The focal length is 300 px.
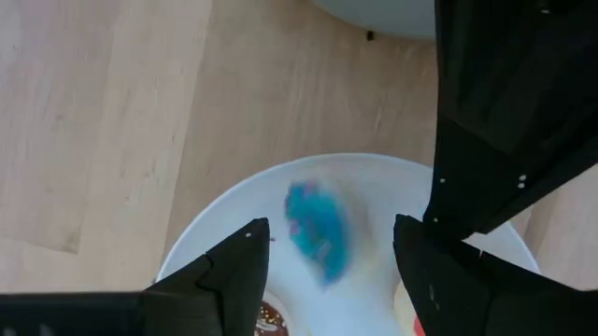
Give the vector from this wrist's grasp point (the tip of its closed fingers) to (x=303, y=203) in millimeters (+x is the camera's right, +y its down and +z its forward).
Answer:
(-9, -2, 46)

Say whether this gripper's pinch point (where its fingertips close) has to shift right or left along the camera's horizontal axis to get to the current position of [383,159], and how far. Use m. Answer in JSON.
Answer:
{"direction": "right", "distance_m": 0.027}

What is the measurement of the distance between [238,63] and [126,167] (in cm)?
8.2

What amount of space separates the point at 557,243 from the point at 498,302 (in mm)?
147

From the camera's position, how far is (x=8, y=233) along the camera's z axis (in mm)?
167

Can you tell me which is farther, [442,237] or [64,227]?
[64,227]

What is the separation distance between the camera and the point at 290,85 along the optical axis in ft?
0.510

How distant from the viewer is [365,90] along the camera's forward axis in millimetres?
155

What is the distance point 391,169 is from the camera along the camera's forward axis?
14.2cm

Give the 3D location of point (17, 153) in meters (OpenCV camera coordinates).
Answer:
(-0.154, -0.010, 0.163)

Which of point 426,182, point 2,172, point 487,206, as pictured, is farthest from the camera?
point 2,172

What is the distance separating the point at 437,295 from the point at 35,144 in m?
0.204

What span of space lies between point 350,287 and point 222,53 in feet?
0.458

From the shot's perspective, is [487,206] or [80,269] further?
[80,269]

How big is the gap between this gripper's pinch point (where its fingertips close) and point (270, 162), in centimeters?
6.1

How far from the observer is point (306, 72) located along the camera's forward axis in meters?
0.155

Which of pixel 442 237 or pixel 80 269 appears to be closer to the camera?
pixel 442 237

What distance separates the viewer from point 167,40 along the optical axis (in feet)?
0.507

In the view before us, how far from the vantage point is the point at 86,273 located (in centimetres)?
16.9

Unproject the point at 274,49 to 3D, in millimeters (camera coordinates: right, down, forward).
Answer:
(-14, -62, 154)

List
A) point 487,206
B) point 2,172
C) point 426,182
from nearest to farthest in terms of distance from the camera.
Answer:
point 487,206 → point 426,182 → point 2,172

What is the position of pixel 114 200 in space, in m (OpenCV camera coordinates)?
(-0.102, 0.016, 0.164)

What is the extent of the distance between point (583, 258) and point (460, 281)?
0.152 metres

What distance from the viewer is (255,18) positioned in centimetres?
15.2

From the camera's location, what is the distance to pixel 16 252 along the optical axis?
6.63 inches

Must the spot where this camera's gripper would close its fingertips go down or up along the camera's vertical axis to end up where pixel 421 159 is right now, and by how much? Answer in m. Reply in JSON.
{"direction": "up", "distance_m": 0.025}

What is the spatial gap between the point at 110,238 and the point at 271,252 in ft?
0.296
